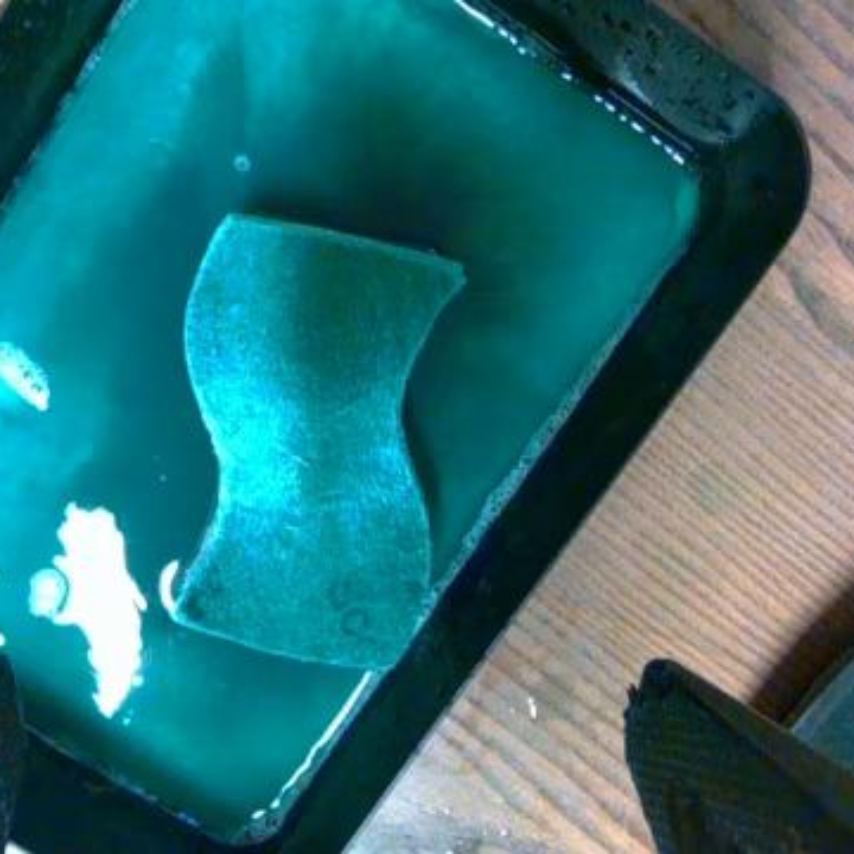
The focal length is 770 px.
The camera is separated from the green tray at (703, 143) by twenty-two centimetres.
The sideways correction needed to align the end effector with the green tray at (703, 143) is eleven centimetres to the right.
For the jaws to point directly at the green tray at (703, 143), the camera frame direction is up.
